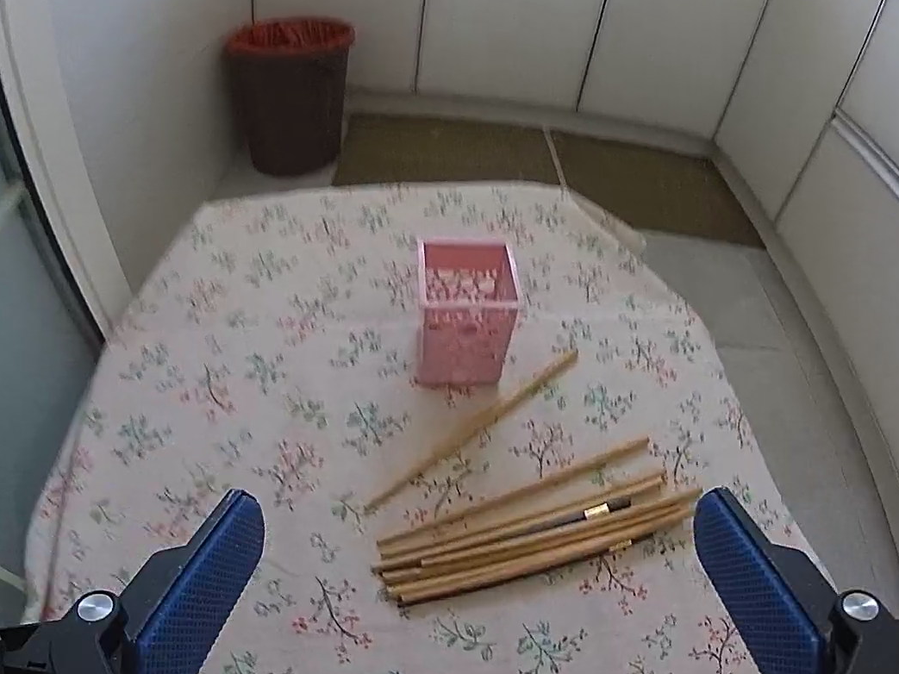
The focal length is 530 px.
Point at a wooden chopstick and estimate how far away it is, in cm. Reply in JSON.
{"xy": [551, 371], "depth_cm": 48.0}
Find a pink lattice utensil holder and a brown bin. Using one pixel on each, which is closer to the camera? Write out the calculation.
Pink lattice utensil holder: pixel (470, 285), depth ≈ 44.7 cm
Brown bin: pixel (288, 67), depth ≈ 83.0 cm
Compare the depths: 44.7 < 83.0
Closer: pink lattice utensil holder
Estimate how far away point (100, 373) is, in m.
0.40
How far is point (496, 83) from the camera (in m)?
1.18
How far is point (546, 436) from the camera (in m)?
0.44
